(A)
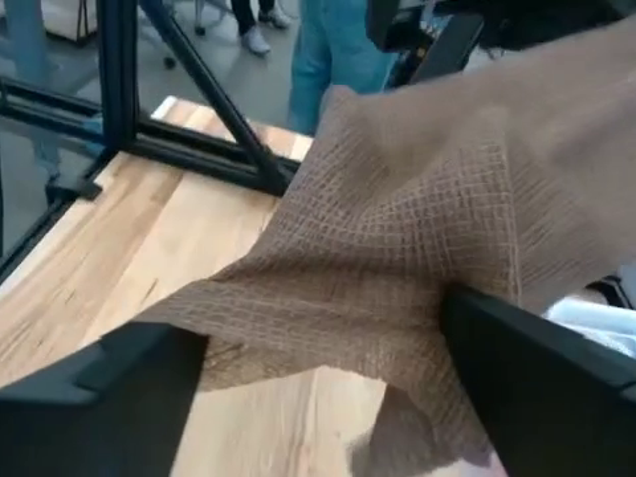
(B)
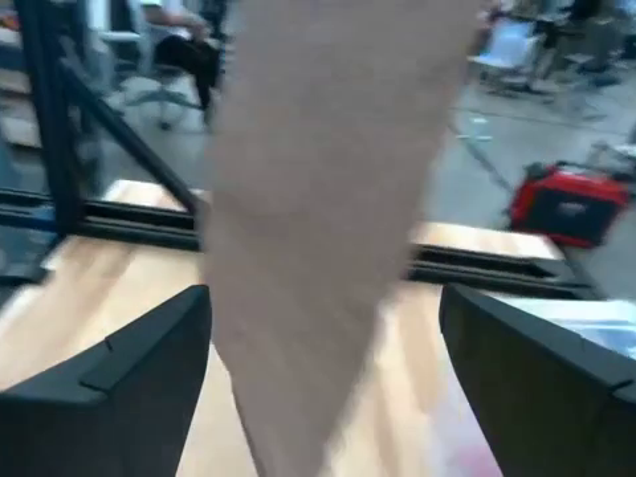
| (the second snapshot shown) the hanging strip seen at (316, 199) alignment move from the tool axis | left: 0 in; up: 1 in |
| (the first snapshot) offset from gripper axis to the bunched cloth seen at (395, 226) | right: 1 in; up: 1 in |
